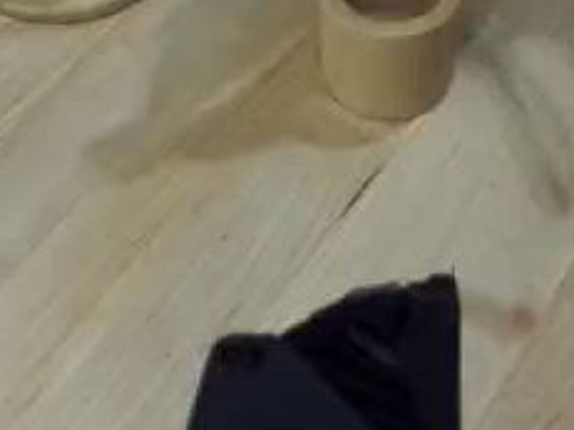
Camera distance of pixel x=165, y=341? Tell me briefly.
The depth of pixel x=165, y=341 is 0.352 metres.
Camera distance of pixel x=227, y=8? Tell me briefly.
The depth of pixel x=227, y=8 is 0.426 metres.
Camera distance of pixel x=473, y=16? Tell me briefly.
The depth of pixel x=473, y=16 is 0.416 metres.
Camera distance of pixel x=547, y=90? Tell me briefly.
The depth of pixel x=547, y=90 is 0.393 metres.
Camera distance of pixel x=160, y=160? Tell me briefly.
The depth of pixel x=160, y=160 is 0.390 metres.
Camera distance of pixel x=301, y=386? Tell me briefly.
The depth of pixel x=301, y=386 is 0.148 metres.
